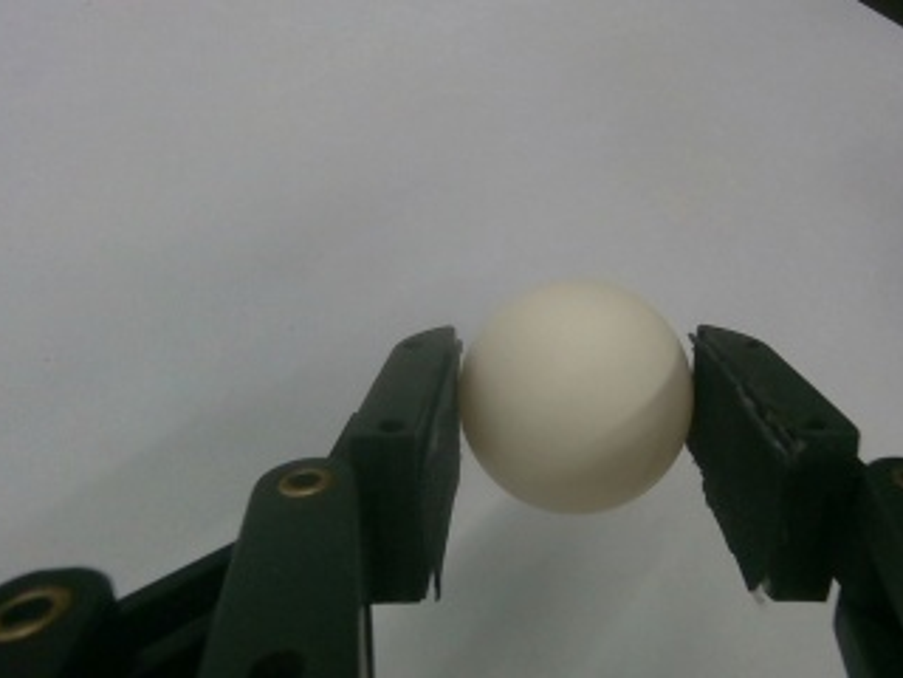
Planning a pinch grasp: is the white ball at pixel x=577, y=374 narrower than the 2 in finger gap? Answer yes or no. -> Yes.
